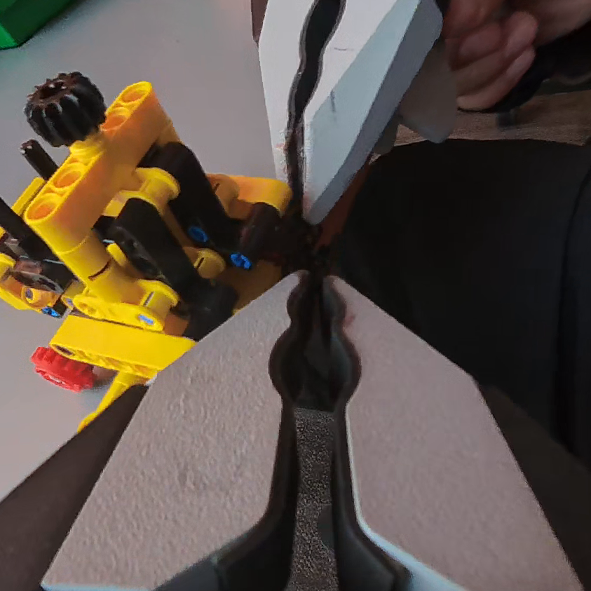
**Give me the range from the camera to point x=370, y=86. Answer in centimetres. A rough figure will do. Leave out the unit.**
15

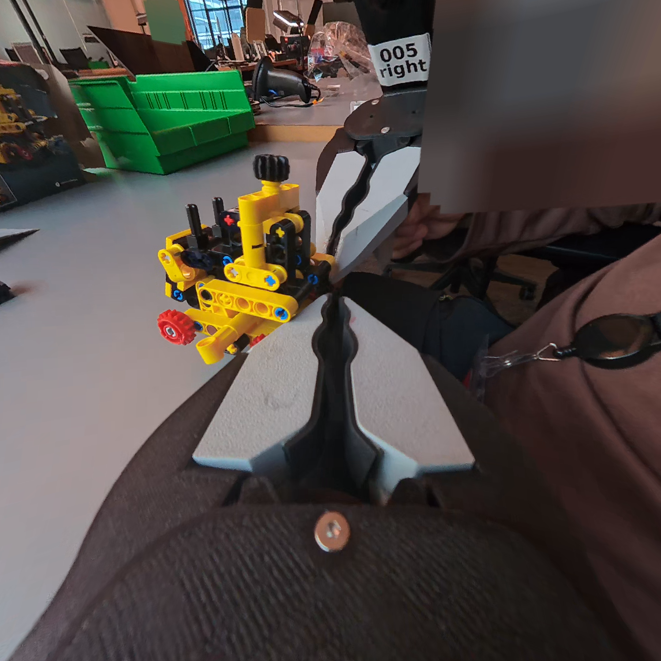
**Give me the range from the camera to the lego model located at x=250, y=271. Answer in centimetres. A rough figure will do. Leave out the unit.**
11

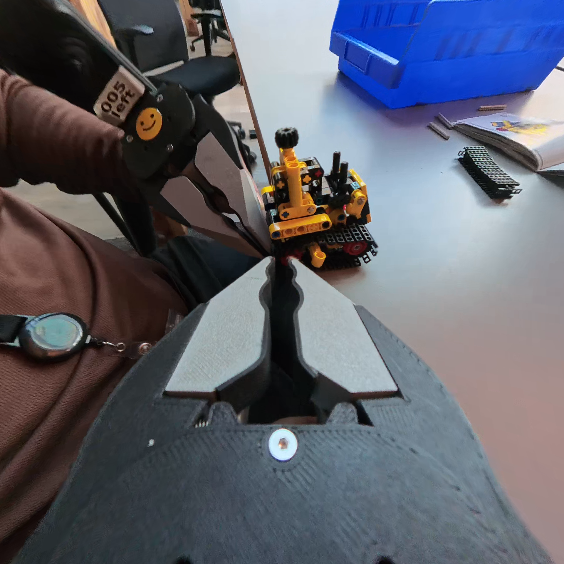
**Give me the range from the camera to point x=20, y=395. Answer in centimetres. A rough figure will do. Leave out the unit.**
13

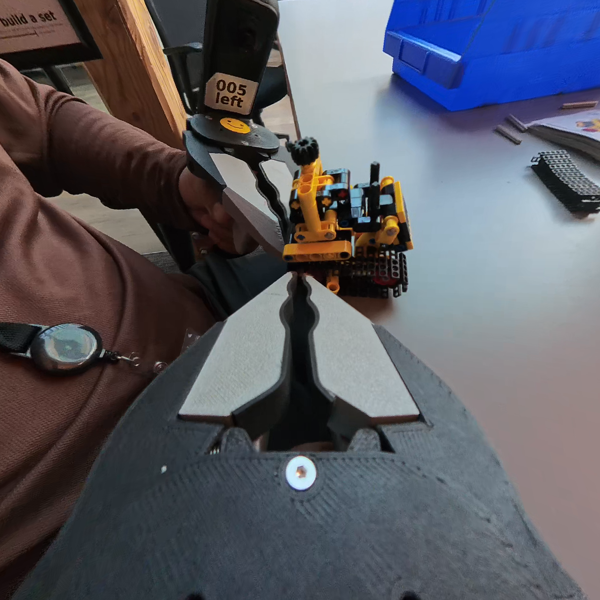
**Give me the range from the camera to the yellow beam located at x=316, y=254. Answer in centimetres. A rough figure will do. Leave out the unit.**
14

